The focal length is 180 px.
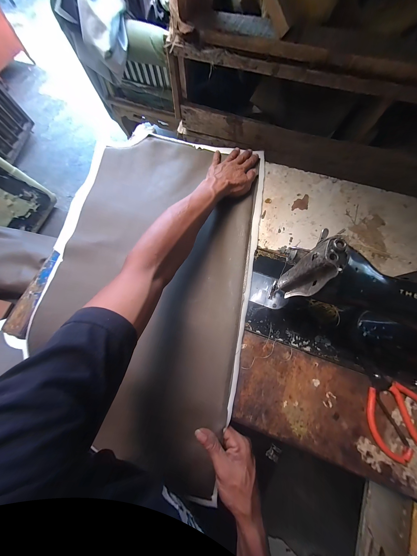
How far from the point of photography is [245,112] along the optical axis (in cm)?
53.0

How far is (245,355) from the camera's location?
0.337 meters

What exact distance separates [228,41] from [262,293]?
50.6cm

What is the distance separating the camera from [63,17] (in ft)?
2.771

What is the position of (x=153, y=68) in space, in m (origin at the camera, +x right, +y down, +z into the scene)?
(-0.321, -1.218, 1.033)

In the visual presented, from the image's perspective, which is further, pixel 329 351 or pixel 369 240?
pixel 369 240

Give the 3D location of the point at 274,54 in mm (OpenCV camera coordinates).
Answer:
(130, -439, 350)

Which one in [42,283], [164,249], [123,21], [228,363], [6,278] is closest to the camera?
[164,249]

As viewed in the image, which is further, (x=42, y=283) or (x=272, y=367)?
(x=42, y=283)

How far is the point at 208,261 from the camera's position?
1.250ft

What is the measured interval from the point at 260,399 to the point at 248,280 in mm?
218

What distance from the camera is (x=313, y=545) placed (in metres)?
0.810

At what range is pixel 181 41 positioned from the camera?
37.5 cm

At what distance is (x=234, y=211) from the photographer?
1.352 feet

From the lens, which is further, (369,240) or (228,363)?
(369,240)

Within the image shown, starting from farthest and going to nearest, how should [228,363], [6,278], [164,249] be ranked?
[6,278] → [228,363] → [164,249]

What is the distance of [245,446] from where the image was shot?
29.0cm

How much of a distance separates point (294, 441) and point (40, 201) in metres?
1.687

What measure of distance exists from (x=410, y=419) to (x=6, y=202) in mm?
1792

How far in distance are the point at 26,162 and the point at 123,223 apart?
2.021 m

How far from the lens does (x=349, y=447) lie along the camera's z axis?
296 millimetres

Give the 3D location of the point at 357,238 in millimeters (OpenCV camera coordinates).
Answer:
(334, -89, 398)

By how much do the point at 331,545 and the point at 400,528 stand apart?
91.4 cm
